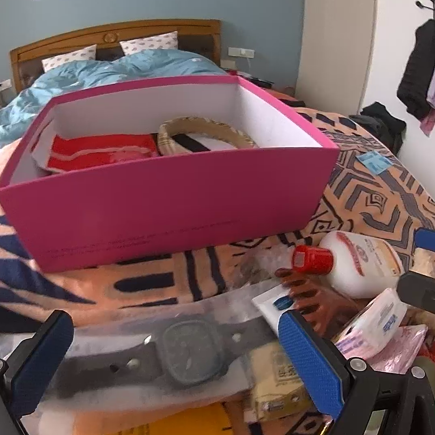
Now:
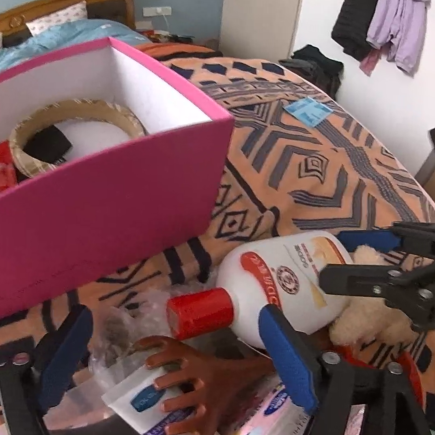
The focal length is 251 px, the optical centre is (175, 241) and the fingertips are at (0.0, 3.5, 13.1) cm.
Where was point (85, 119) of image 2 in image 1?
[209, 136]
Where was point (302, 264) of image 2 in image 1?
[369, 249]
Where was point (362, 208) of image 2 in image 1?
[408, 237]
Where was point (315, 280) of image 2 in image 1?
[377, 261]
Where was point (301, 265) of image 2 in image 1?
[368, 250]
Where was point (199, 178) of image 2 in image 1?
[307, 186]
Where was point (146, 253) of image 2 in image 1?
[268, 231]
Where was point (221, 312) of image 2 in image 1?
[327, 258]
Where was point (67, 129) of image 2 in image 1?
[197, 139]
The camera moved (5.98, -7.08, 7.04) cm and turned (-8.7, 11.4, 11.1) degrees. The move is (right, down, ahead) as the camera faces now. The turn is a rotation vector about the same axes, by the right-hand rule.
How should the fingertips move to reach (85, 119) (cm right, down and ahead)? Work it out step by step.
Same point in image 1: (209, 136)
Lens distortion: too large to triangulate
Estimated depth ~ 27.9 cm
Right of the camera ~ -11.6 cm
Down from the camera ~ -15.7 cm
Offset = (right, down, depth) - fingertips = (-11.6, -15.7, 27.9) - (0.0, 3.5, 13.1) = (-11.6, -19.2, 14.8) cm
Would closing now pinch that exact spot? no
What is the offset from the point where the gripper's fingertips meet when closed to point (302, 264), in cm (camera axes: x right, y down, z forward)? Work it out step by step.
Same point in image 1: (369, 249)
Lens distortion: too large to triangulate
Estimated depth ~ 14.9 cm
Right of the camera ~ 8.3 cm
Down from the camera ~ 1.5 cm
Offset = (right, down, depth) - fingertips = (8.3, 1.5, 14.9) - (0.0, 3.5, 13.1) = (8.3, -2.0, 1.8) cm
Would closing now pinch that exact spot? no
